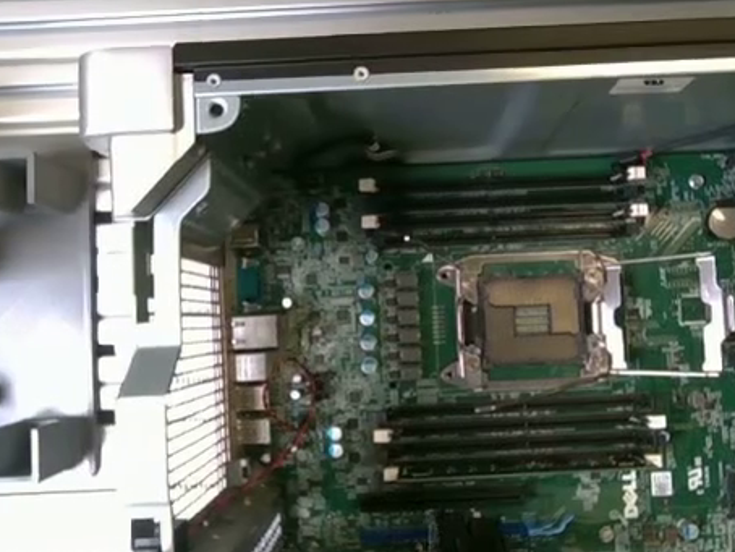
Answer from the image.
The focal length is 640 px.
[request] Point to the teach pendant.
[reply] Not in view
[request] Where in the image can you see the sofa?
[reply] Sofa not found
[request] Give the pixel coordinates of the green motherboard.
[reply] column 701, row 450
[request] The point at column 196, row 407 and the point at column 429, row 274: which is further from the camera?
[reply] point at column 429, row 274
